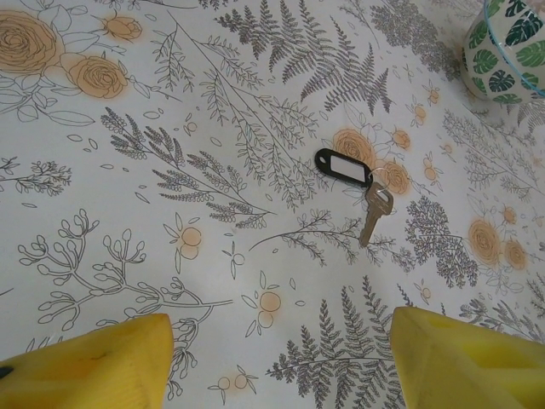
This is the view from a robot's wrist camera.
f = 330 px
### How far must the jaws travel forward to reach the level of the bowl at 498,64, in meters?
~0.253 m

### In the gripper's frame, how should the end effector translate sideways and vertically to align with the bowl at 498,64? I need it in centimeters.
right: 19.8 cm / up: 5.7 cm

